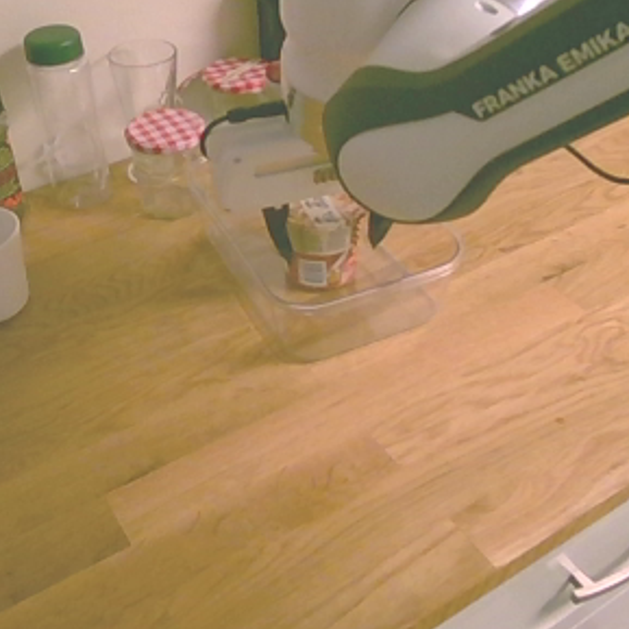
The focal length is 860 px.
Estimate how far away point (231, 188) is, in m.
0.648
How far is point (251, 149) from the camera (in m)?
0.618
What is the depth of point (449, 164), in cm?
43.3
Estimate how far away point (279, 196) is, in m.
0.669
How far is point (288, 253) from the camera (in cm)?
74.7
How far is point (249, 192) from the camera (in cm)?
65.7
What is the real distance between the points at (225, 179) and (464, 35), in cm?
23.2
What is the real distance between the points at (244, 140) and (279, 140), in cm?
2.5
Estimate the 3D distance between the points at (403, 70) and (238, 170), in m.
0.213
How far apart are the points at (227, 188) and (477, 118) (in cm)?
26.8
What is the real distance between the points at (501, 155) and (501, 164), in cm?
0.6
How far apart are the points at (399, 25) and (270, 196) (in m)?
0.210
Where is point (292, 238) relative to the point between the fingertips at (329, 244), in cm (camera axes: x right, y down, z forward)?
-3.5, -0.5, -3.8
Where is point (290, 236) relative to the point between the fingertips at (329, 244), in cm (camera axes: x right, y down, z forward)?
-3.7, -0.7, -4.2
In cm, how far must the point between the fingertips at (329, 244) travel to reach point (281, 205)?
9.6
